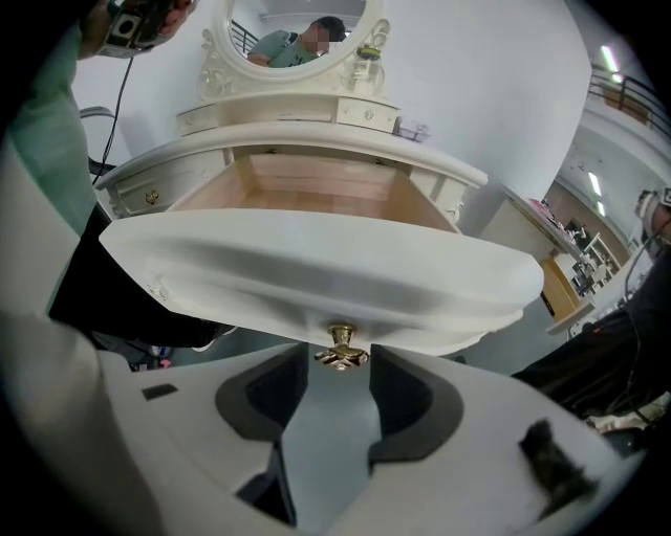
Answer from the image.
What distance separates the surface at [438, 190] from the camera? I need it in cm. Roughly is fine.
Looks like 27 cm.

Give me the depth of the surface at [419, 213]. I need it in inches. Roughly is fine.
The camera is 7 in from the surface at [419, 213].

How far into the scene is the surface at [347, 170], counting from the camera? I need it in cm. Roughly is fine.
The depth is 27 cm.

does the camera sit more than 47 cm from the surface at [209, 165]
no

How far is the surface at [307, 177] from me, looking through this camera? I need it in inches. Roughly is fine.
Depth: 11 in.

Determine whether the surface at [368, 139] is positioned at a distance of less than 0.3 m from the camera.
yes

